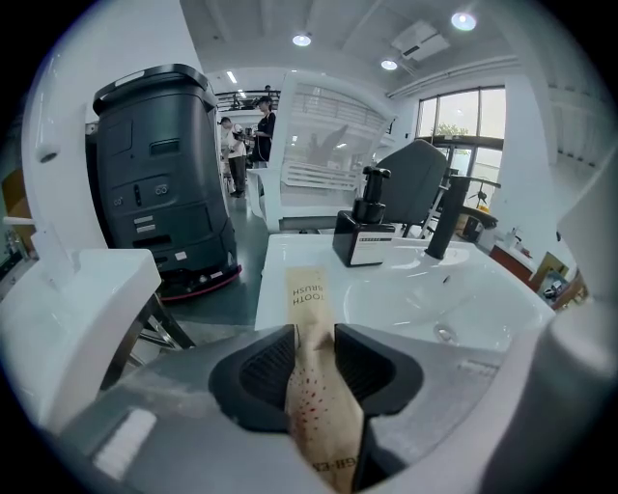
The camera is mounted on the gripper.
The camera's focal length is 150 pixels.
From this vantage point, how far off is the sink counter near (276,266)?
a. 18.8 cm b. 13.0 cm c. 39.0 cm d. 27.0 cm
a
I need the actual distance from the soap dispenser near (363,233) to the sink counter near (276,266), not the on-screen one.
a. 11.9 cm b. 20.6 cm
a
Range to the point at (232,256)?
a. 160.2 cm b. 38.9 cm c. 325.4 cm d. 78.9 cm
d
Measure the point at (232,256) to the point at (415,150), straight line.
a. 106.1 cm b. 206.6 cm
a
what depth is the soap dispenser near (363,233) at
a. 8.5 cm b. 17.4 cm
b
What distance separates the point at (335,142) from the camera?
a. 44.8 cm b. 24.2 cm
a
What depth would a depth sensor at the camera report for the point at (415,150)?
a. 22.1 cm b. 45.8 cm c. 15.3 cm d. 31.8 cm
b
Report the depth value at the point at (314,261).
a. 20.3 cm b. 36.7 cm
a
